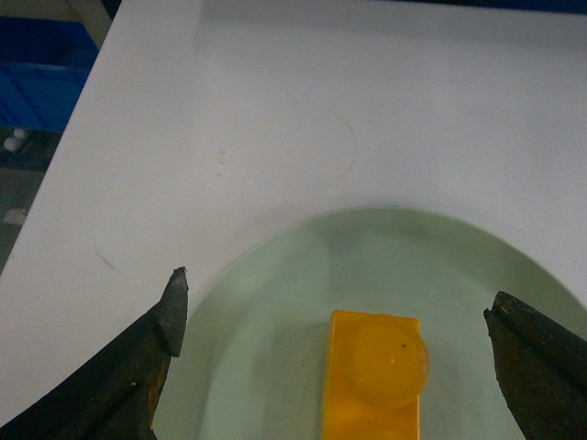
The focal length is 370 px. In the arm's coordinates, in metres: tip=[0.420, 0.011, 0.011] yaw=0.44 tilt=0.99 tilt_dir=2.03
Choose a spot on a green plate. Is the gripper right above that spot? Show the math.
Green plate: at (267, 303)
Going straight down, the gripper lands at: (329, 346)
Error right in the image: about -0.026 m
Error up in the image: about 0.019 m
Image right, in the arm's axes = (cos(yaw), sin(yaw)) = (cos(0.44), sin(0.44)) = (0.905, 0.426)
Image up, in the arm's axes = (-sin(yaw), cos(yaw)) = (-0.426, 0.905)
Move = error right * image right + error up * image up = -0.026 * (0.905, 0.426) + 0.019 * (-0.426, 0.905) = (-0.032, 0.006) m
Target = tip + move = (0.420, 0.011) + (-0.032, 0.006) = (0.388, 0.017) m
Length of the move = sqrt((-0.032)^2 + 0.006^2) = 0.033 m
Lined up (within 0.02 m)? 0.033 >= 0.02, so no
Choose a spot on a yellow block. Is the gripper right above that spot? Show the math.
Yellow block: at (375, 386)
Going straight down, the gripper lands at: (329, 346)
Error right in the image: about 0.011 m
Error up in the image: about -0.019 m
Image right, in the arm's axes = (cos(yaw), sin(yaw)) = (cos(0.44), sin(0.44)) = (0.905, 0.426)
Image up, in the arm's axes = (-sin(yaw), cos(yaw)) = (-0.426, 0.905)
Move = error right * image right + error up * image up = 0.011 * (0.905, 0.426) + (-0.019) * (-0.426, 0.905) = (0.018, -0.013) m
Target = tip + move = (0.420, 0.011) + (0.018, -0.013) = (0.438, -0.002) m
Length of the move = sqrt(0.018^2 + (-0.013)^2) = 0.022 m
Lined up (within 0.02 m)? 0.022 >= 0.02, so no
